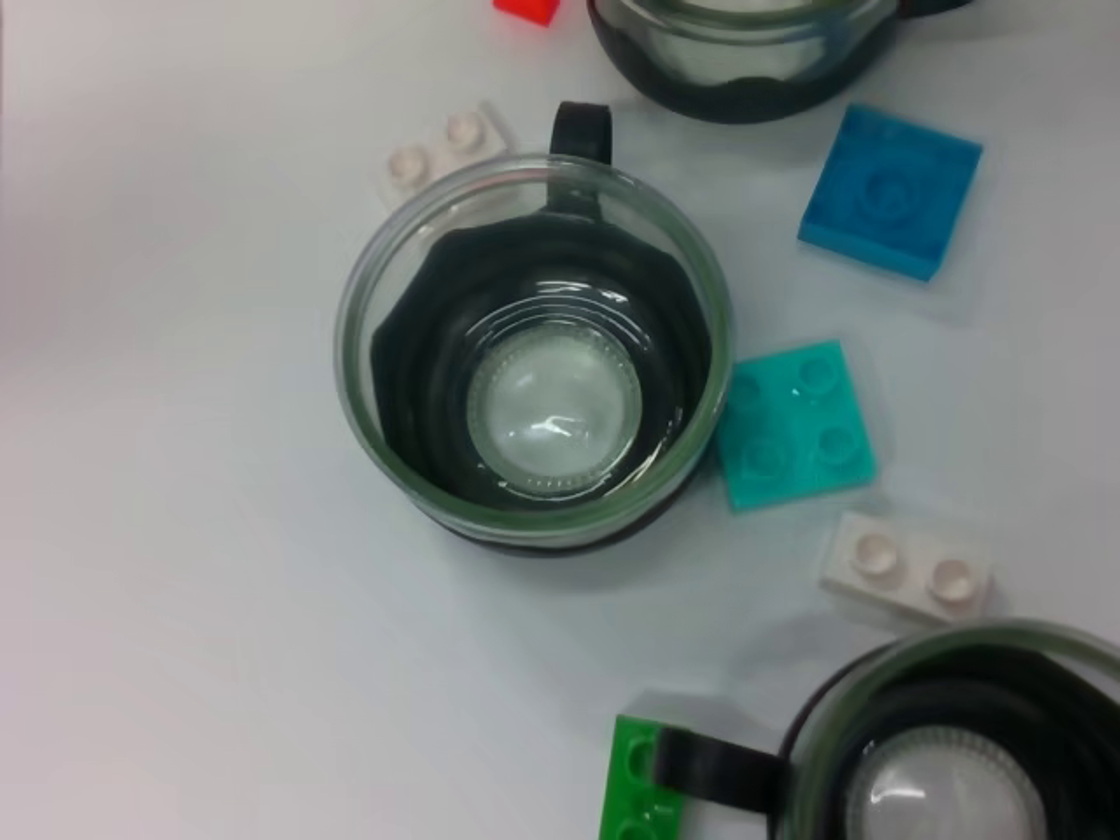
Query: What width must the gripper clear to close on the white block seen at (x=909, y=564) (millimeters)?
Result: About 16 mm
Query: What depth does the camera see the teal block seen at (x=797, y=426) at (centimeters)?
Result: About 23.5 cm
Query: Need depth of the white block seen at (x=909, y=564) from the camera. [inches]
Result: About 8.8 in
